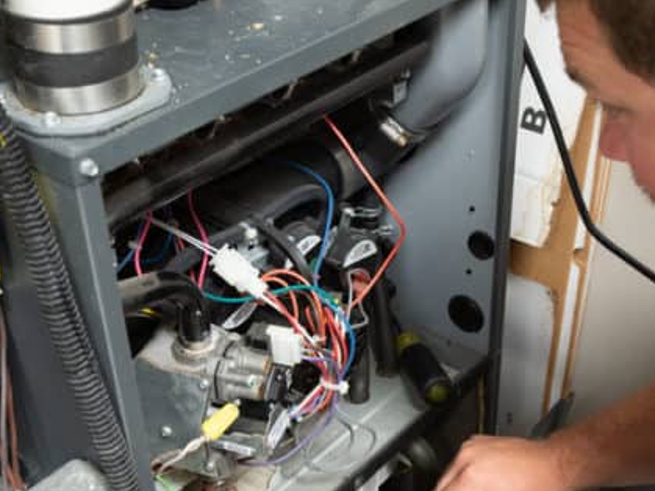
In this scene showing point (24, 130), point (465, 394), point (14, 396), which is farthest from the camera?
point (465, 394)

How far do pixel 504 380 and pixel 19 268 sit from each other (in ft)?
3.31

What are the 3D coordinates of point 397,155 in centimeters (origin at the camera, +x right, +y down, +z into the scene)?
(7, -9, 105)

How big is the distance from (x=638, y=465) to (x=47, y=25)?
750mm

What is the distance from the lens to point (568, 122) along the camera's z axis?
1274 mm

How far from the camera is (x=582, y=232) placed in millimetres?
1351

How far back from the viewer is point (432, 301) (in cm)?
122

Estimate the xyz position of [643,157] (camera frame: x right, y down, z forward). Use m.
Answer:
(0.22, -0.06, 0.72)

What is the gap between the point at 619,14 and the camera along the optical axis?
0.66 meters

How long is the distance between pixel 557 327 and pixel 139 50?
2.88 ft

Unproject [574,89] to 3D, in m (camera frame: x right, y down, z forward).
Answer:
(0.30, -0.19, 1.26)

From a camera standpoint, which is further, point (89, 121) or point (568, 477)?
point (568, 477)

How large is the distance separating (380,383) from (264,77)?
0.52m

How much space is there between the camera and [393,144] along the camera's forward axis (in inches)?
40.9

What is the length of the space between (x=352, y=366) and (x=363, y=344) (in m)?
0.03

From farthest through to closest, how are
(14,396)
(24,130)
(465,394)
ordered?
(465,394) > (14,396) > (24,130)

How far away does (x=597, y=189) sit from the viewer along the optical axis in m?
1.30

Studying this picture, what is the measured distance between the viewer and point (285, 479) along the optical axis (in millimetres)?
1023

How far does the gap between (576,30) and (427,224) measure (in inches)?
18.8

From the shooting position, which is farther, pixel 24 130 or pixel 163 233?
pixel 163 233

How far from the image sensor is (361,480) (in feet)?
3.42

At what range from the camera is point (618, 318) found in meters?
1.39
